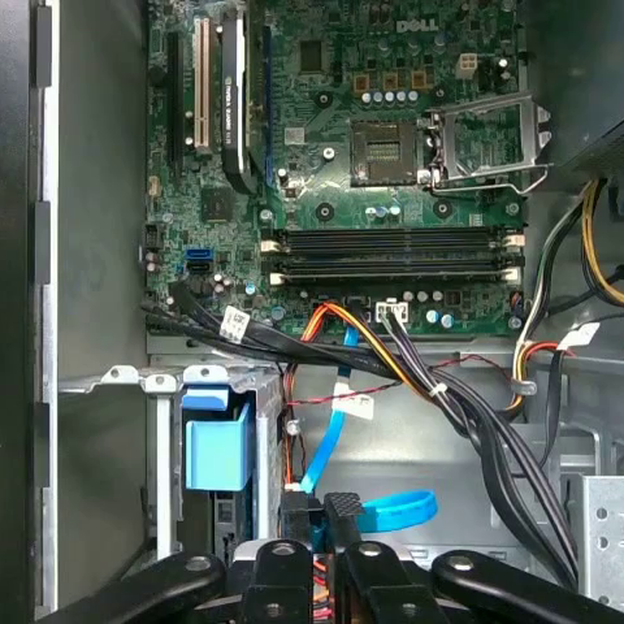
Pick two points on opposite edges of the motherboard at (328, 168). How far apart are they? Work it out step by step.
True size ≈ 23.0 cm
Edge pixels: (148, 168), (508, 168)
Size in the image = 508 - 148 = 360 px
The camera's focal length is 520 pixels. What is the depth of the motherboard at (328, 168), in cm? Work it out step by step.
Distance from the camera = focal length × true size / size in the image = 520 × 23.0 / 360 = 33.2 cm
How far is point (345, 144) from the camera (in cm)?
33.6
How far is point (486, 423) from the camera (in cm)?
25.4
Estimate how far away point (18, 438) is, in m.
0.187
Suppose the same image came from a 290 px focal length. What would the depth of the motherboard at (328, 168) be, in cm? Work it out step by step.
Distance from the camera = focal length × true size / size in the image = 290 × 23.0 / 360 = 18.5 cm
